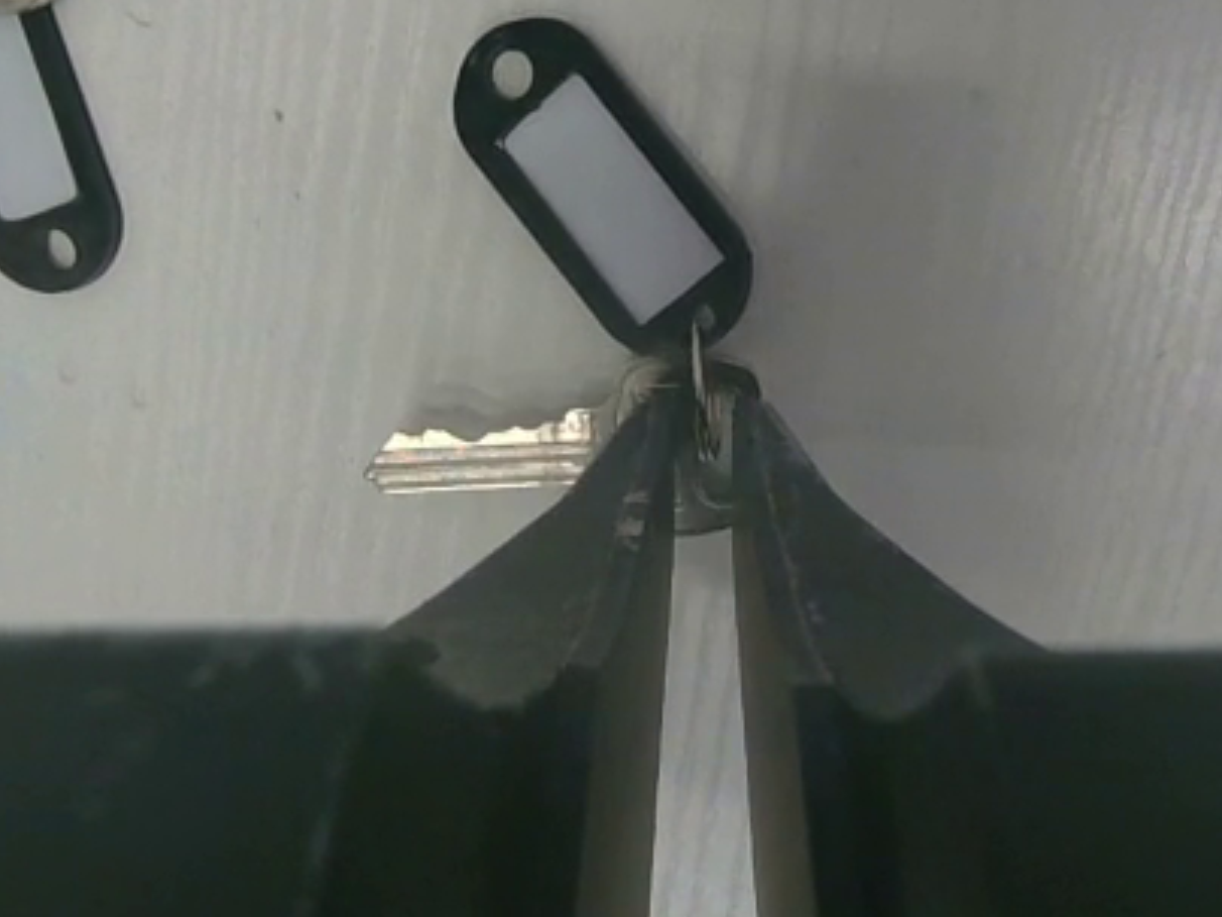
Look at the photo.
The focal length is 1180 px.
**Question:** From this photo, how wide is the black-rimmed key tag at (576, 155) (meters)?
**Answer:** Around 0.022m across.

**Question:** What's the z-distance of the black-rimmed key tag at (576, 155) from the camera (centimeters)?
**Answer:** Around 15.2cm.

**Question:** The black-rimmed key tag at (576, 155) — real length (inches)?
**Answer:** 1.9in end to end.

